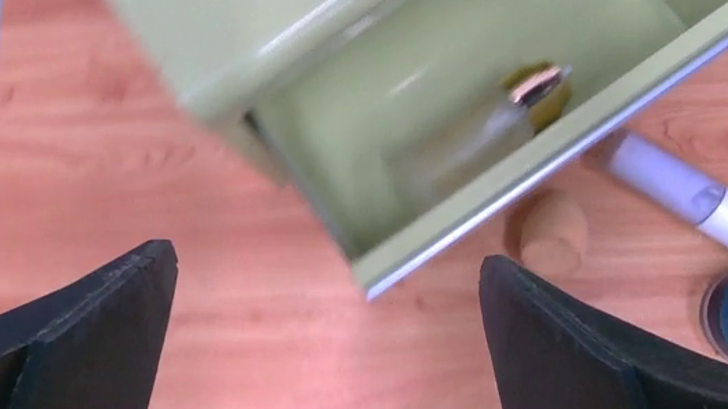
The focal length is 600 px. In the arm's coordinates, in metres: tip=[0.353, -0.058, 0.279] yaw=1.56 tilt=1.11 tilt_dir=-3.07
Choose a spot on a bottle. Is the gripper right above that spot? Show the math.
Bottle: pixel (441, 161)
Going straight down, the gripper lands at: (377, 296)
Gap right in the image ≈ 0.033 m
Gap up in the image ≈ 0.072 m
Image right, in the arm's axes = (cos(yaw), sin(yaw)) = (cos(1.56), sin(1.56)) = (0.011, 1.000)
Image up, in the arm's axes = (-sin(yaw), cos(yaw)) = (-1.000, 0.011)
Move = gap right × image right + gap up × image up = 0.033 × (0.011, 1.000) + 0.072 × (-1.000, 0.011) = (-0.072, 0.034) m
Target = tip + move = (0.353, -0.058) + (-0.072, 0.034) = (0.281, -0.024) m
Length of the move = √((-0.072)² + 0.034²) = 0.080 m
Lined up (within 0.02 m)? 0.080 ≥ 0.02, so no
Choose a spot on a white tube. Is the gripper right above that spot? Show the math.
White tube: pixel (725, 216)
Going straight down, the gripper lands at: (377, 296)
Gap right in the image ≈ 0.203 m
Gap up in the image ≈ 0.054 m
Image right, in the arm's axes = (cos(yaw), sin(yaw)) = (cos(1.56), sin(1.56)) = (0.011, 1.000)
Image up, in the arm's axes = (-sin(yaw), cos(yaw)) = (-1.000, 0.011)
Move = gap right × image right + gap up × image up = 0.203 × (0.011, 1.000) + 0.054 × (-1.000, 0.011) = (-0.052, 0.204) m
Target = tip + move = (0.353, -0.058) + (-0.052, 0.204) = (0.301, 0.146) m
Length of the move = √((-0.052)² + 0.204²) = 0.211 m
Lined up (within 0.02 m)? 0.211 ≥ 0.02, so no
